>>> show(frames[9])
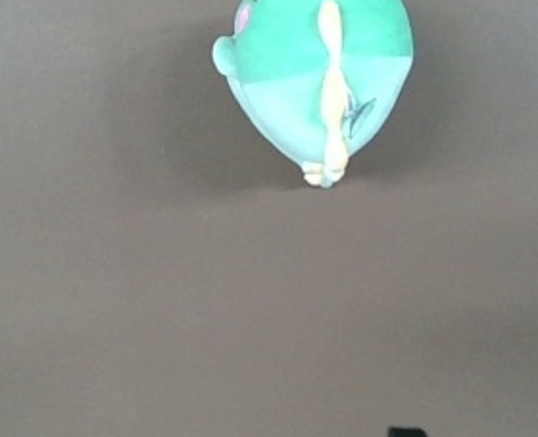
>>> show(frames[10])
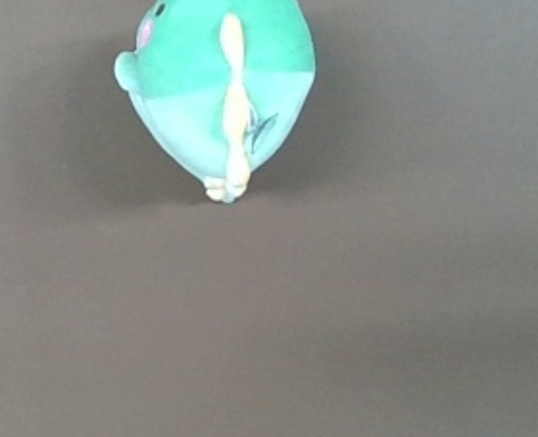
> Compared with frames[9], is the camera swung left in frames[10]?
No
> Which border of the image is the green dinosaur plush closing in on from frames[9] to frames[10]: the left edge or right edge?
Left edge
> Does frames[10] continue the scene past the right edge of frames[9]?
Yes
